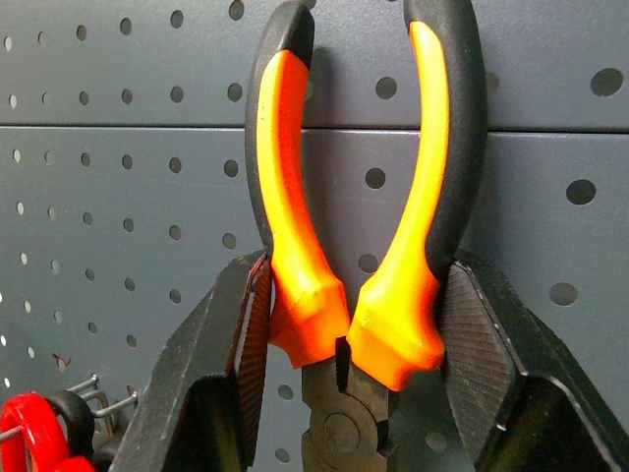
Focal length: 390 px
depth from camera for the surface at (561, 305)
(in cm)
9.7 centimeters
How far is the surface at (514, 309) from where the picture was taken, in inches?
2.7 inches
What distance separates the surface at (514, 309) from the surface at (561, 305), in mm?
40 millimeters
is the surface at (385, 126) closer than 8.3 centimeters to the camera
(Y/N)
N
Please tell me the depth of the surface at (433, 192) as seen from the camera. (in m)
0.076 meters
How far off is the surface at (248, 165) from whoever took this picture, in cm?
9.7 centimeters
